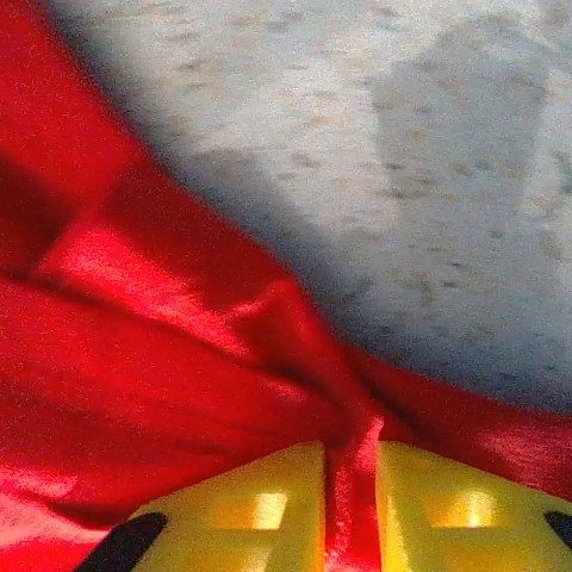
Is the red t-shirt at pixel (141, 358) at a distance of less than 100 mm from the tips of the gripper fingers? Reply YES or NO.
YES.
